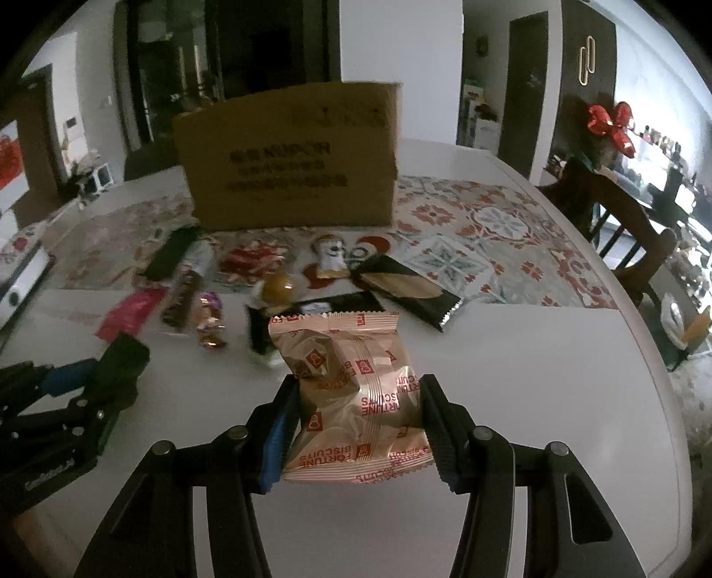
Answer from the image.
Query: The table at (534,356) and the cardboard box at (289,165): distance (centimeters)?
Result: 26.3 cm
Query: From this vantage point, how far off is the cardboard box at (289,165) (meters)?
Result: 0.229 m
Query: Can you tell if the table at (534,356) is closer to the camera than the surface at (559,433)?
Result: nope
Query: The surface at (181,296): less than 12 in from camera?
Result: yep
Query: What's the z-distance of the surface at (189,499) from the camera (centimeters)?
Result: 5.0 cm
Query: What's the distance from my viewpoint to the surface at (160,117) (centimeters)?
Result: 113.3 cm
